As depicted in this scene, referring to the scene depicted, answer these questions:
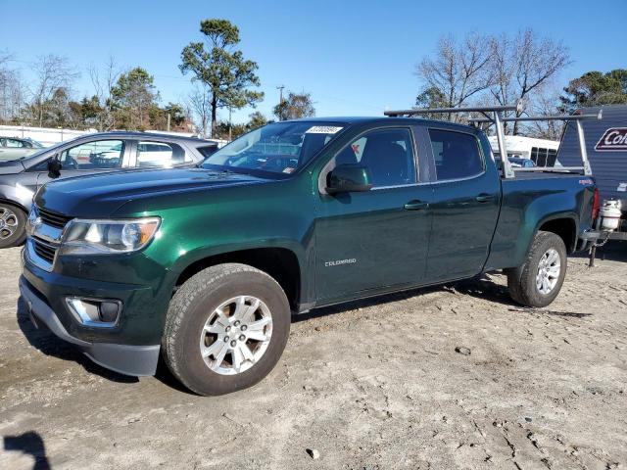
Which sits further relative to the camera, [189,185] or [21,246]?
[21,246]

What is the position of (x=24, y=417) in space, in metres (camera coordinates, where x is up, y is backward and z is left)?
(-1.02, -2.89, 1.61)

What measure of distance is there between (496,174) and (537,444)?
2.59 metres

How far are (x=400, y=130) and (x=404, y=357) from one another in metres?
1.79

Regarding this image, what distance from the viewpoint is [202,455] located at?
2.62 m

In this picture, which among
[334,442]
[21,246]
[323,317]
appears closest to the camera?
[334,442]

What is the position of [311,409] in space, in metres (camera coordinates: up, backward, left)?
(-1.05, -3.12, 0.01)

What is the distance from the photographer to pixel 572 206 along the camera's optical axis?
5.39 m

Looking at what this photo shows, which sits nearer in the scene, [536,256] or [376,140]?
[376,140]

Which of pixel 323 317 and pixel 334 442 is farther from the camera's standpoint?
pixel 323 317

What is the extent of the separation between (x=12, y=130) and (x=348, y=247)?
27.6 meters

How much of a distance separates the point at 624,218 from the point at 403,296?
509 cm

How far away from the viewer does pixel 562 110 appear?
4228cm

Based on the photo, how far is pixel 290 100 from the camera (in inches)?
2008

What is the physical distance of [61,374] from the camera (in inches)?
135

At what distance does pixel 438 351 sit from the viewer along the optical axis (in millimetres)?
4133

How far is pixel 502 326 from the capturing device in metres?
4.83

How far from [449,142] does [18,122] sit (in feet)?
123

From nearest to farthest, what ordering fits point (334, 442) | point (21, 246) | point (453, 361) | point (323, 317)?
point (334, 442), point (453, 361), point (323, 317), point (21, 246)

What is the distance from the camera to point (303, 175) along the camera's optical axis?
11.5 ft

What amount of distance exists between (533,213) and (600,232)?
1.56m

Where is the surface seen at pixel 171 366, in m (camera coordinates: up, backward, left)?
(-0.76, -3.01, 0.82)

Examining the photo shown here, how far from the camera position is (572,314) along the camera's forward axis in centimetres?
531
